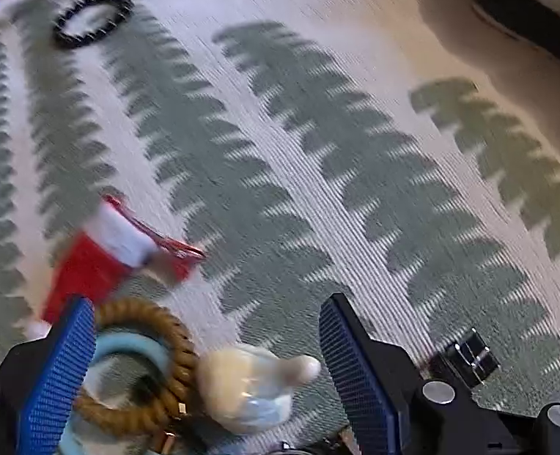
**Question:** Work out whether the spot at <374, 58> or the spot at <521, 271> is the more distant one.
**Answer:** The spot at <374, 58>

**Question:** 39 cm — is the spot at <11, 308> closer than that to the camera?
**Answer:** Yes

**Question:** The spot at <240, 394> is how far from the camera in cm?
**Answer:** 13.7 cm

